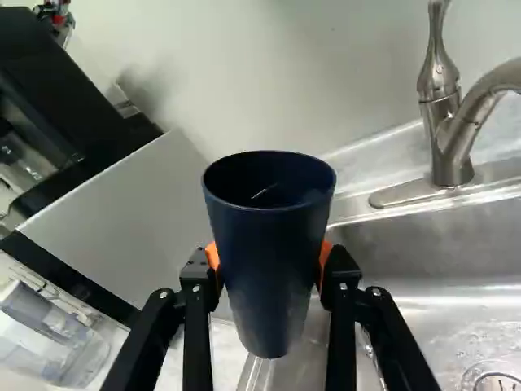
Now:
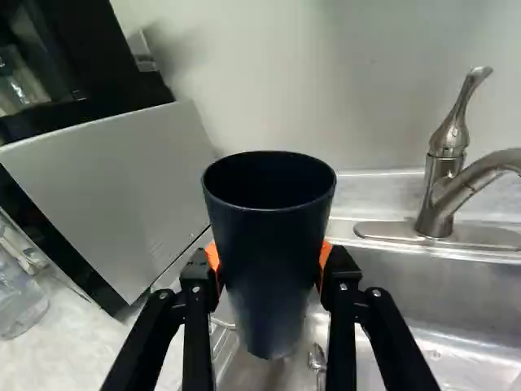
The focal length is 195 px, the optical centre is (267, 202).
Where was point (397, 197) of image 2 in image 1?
[406, 155]
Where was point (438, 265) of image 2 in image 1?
[468, 214]
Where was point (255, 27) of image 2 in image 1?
[212, 40]
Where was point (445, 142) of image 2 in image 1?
[433, 83]
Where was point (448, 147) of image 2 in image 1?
[438, 87]
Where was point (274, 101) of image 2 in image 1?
[252, 102]
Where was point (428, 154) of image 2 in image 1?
[420, 102]
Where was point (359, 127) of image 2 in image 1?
[342, 98]
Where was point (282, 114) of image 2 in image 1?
[263, 112]
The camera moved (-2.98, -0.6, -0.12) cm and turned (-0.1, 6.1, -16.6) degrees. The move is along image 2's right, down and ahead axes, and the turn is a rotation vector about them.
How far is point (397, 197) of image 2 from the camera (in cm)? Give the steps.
Match in image 1: (406, 155)
Lens distortion: small
Without the rotation = (406, 155) rotated by (0.1, -6.1, 16.6) degrees = (384, 194)
Parallax in x = 384 - 397 = -13 px
Pixels from centre = 384 - 267 = 117 px
Depth = (focal length × move right - pixels from centre × move ahead) / parallax = (195 × (-2.98) - 117 × (-0.12)) / (-13) = (-581.1 - (-14.04)) / (-13) = -567.06 / (-13) = 43.6 cm
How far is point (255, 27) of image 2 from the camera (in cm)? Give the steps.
Match in image 1: (212, 40)
Lens distortion: small
Without the rotation = (212, 40) rotated by (0.1, -6.1, 16.6) degrees = (240, 23)
Parallax in x = 240 - 255 = -15 px
Pixels from centre = 240 - 267 = -27 px
Depth = (focal length × move right - pixels from centre × move ahead) / parallax = (195 × (-2.98) - (-27) × (-0.12)) / (-15) = (-581.1 - 3.24) / (-15) = -584.34 / (-15) = 39.0 cm
